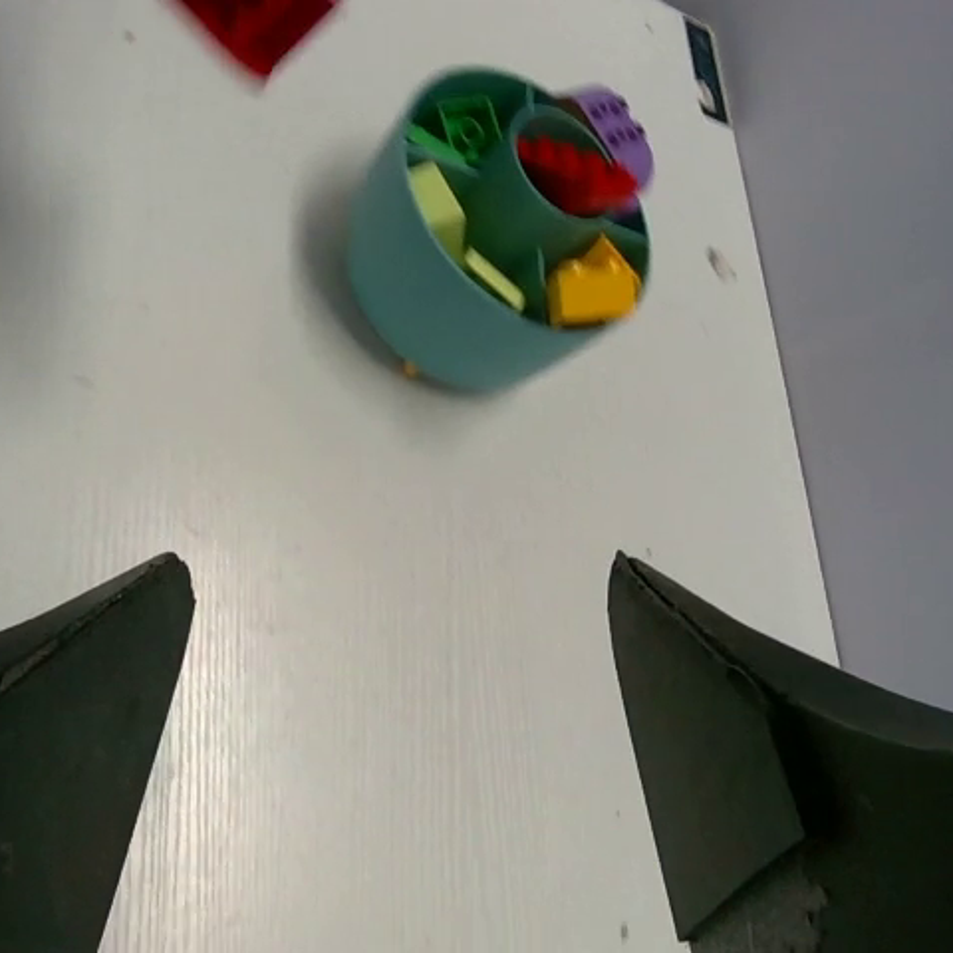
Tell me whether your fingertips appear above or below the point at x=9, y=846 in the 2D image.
above
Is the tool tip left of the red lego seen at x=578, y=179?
yep
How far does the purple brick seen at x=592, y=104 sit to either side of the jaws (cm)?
8.4 centimetres to the right
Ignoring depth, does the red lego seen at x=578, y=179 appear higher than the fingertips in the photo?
yep
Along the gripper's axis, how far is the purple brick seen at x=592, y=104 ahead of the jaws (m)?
0.306 metres
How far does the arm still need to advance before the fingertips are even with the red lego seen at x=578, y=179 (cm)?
24.1 centimetres
